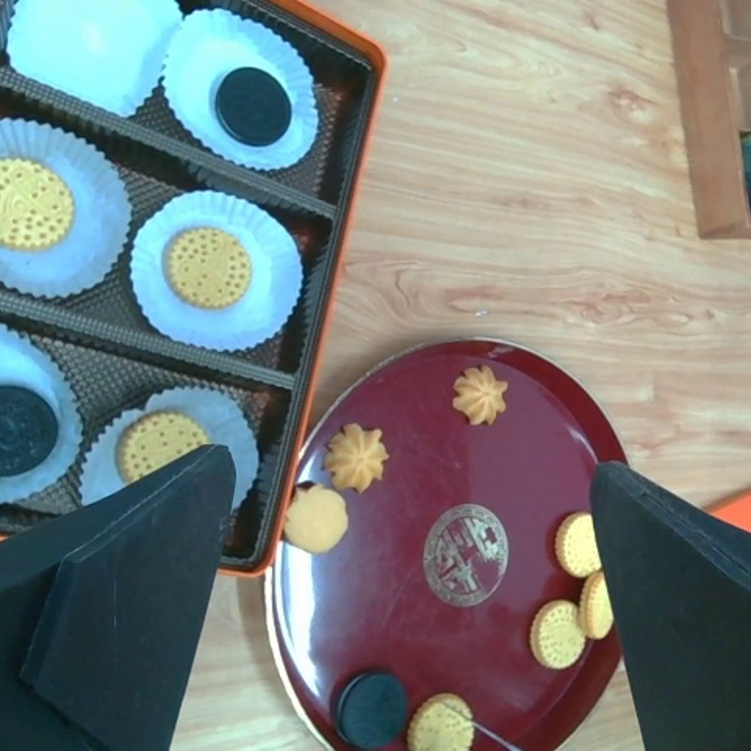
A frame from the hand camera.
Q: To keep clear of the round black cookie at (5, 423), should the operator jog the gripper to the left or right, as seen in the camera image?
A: right
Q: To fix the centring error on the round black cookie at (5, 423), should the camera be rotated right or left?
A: left
